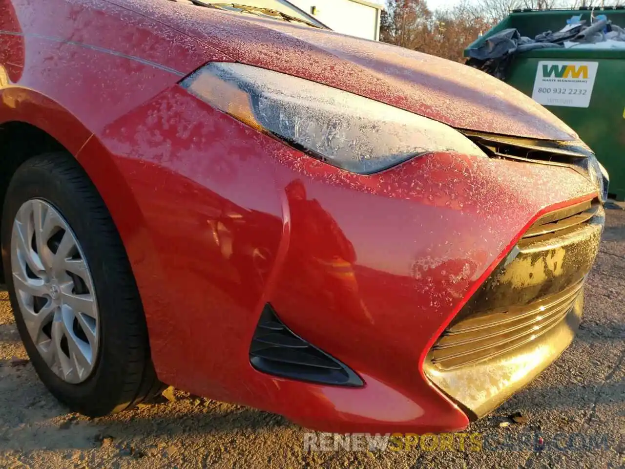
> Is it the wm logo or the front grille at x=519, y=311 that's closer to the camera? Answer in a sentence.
In the depth comparison of the wm logo and the front grille at x=519, y=311, the closer one is the front grille.
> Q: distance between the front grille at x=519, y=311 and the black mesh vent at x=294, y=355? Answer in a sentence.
Going straight from the front grille at x=519, y=311 to the black mesh vent at x=294, y=355 covers 0.47 metres.
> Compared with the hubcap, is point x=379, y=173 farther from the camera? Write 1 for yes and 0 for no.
0
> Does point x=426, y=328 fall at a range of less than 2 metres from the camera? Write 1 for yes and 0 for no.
1
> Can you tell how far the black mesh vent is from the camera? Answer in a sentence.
The distance from the camera to the black mesh vent is 1.45 metres.
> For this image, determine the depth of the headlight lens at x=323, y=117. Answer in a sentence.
The camera is separated from the headlight lens at x=323, y=117 by 1.44 metres.
